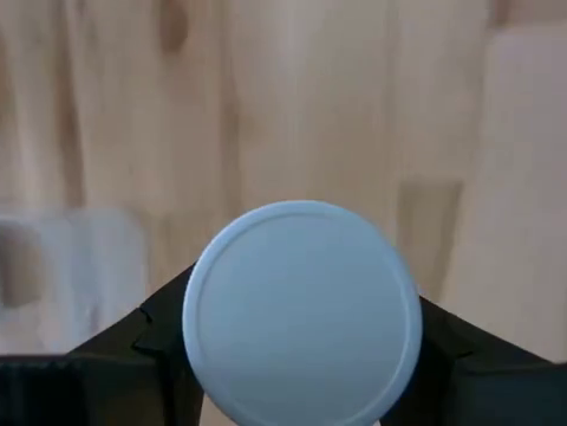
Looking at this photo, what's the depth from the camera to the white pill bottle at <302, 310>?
6.6cm
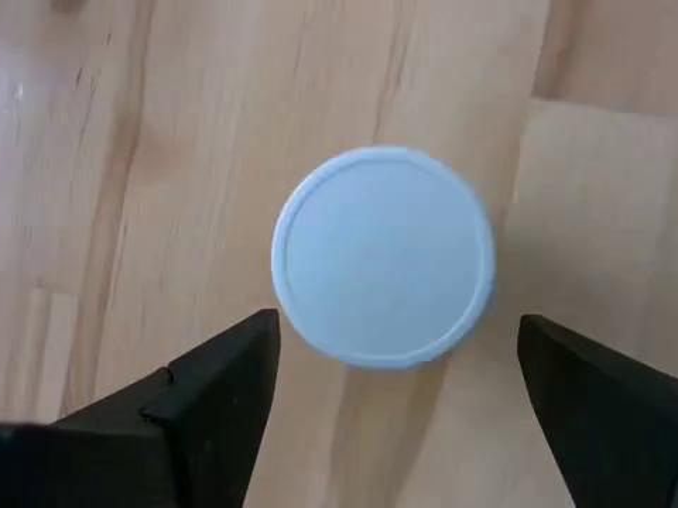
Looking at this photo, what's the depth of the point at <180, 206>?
15.3cm
